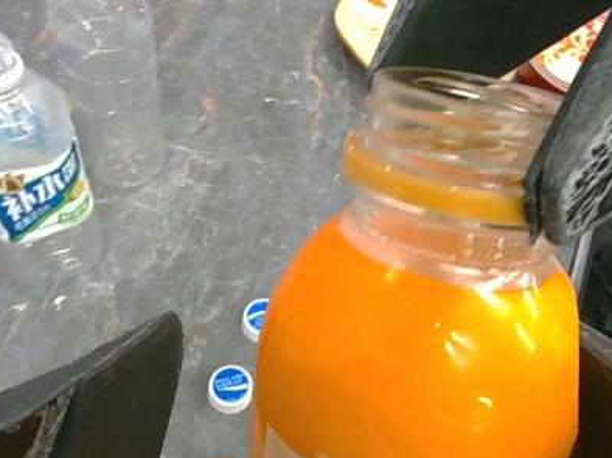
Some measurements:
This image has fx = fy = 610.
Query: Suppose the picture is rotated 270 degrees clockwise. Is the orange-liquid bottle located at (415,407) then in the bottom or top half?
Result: top
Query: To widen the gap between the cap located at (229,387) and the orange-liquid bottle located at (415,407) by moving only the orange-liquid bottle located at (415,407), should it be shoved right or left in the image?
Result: right
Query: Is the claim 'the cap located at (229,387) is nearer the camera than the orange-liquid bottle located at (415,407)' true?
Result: no
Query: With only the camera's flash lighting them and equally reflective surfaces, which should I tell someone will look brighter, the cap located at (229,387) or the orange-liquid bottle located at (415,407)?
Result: the orange-liquid bottle
